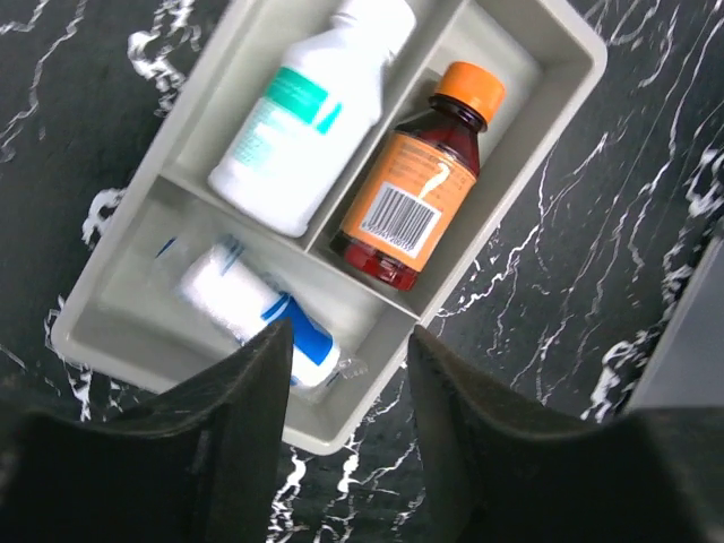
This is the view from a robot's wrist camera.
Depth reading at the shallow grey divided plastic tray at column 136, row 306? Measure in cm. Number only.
21.4
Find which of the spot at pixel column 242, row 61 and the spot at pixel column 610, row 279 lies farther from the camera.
spot at pixel column 610, row 279
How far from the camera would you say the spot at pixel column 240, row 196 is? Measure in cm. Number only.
16.8
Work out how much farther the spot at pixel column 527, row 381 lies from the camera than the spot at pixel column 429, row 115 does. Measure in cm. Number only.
10.0
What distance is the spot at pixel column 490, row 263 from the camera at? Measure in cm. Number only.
25.4
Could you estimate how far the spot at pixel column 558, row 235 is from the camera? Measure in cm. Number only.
25.9
